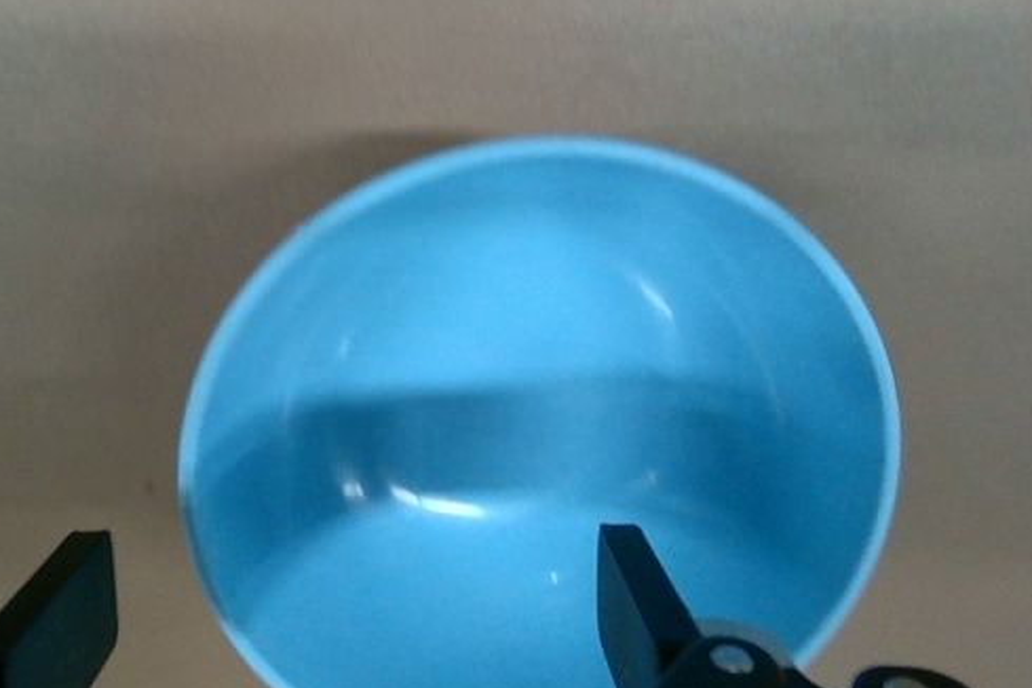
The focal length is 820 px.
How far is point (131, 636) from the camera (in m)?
0.222
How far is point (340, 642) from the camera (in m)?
0.173
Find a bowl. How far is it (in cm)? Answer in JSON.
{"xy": [543, 395], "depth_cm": 19.9}
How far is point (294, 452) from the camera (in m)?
0.192
